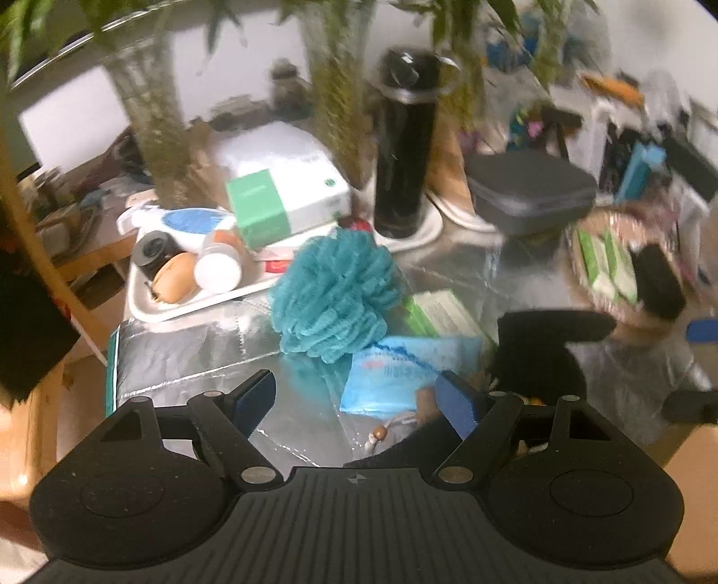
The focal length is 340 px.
Question: Locate the teal bath loofah with one point.
Answer: (337,297)

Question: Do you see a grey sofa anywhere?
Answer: no

Question: At which pixel can you see the foil-covered table, and how far away, in centimeters?
Answer: (189,355), 33 cm

Question: Where in the image can you see a green wipes pack?
Answer: (440,310)

Question: Find a blue wipes pack and give the pixel.
Answer: (404,369)

